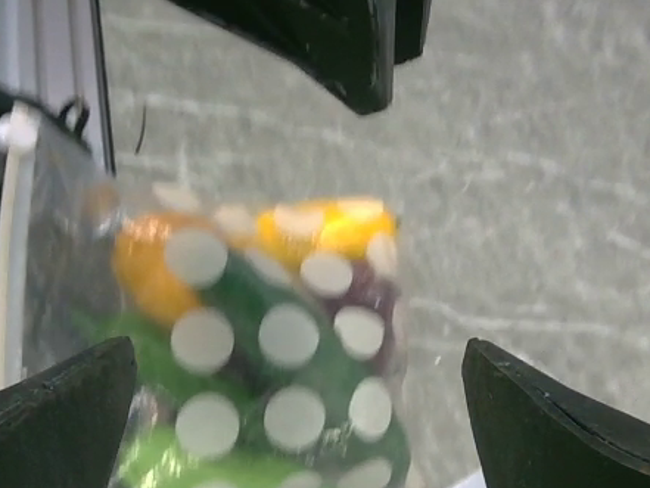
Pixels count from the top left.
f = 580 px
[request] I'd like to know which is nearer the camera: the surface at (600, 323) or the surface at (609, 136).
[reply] the surface at (600, 323)
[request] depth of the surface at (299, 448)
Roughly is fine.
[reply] 28 cm
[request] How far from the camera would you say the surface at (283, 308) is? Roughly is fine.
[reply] 29 cm
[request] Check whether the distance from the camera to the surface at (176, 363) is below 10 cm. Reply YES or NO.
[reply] NO
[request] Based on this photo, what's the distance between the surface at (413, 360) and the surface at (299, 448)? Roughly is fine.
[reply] 15 cm
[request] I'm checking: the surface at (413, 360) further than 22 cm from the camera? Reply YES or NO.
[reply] YES
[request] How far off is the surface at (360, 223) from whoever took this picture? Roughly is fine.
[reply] 35 cm
